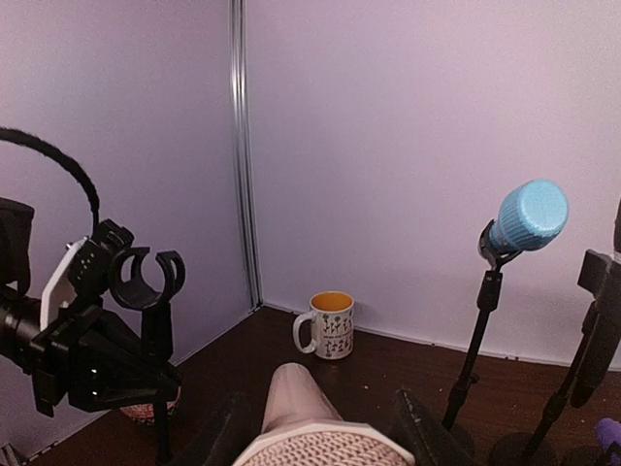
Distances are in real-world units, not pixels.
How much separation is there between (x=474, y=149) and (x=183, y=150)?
587 mm

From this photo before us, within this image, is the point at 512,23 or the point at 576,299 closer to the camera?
the point at 512,23

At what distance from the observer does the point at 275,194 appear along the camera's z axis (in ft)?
2.625

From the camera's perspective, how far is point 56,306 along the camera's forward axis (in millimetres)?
176

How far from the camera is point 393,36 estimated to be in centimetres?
55.7

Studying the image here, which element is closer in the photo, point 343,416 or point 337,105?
point 343,416

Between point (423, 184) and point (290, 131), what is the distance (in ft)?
1.058

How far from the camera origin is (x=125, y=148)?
0.530 m

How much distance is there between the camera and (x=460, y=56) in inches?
20.04

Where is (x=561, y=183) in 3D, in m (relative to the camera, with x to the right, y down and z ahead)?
(0.449, -0.087, 0.480)

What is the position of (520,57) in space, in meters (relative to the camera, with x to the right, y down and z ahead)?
(0.368, -0.310, 0.453)

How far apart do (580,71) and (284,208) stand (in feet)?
2.328

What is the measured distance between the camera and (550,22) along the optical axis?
40.0 cm

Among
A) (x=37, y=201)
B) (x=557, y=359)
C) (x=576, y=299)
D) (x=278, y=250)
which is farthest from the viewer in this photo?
(x=278, y=250)

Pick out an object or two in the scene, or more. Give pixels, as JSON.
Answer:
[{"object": "empty clip", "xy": [147, 278]}, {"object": "microphone", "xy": [301, 393]}]

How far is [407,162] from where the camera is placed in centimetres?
62.2

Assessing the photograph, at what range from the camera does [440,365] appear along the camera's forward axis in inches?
23.24

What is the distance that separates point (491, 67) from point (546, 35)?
0.131 meters
